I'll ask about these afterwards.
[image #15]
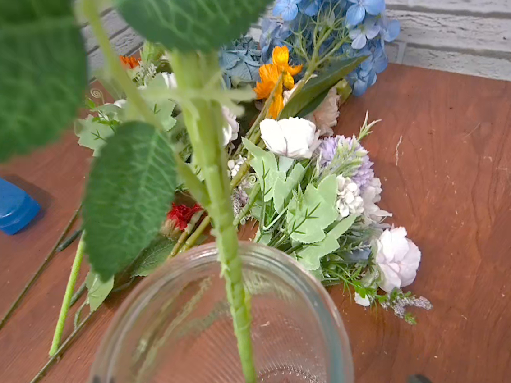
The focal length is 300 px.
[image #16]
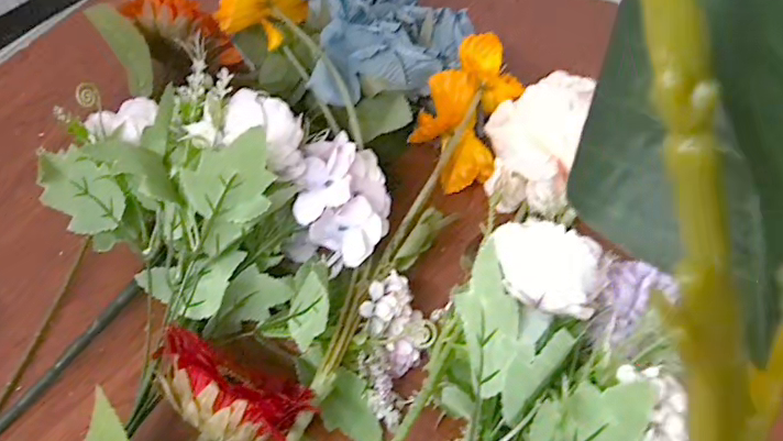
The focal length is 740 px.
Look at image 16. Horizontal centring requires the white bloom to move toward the left.
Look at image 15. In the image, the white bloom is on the right.
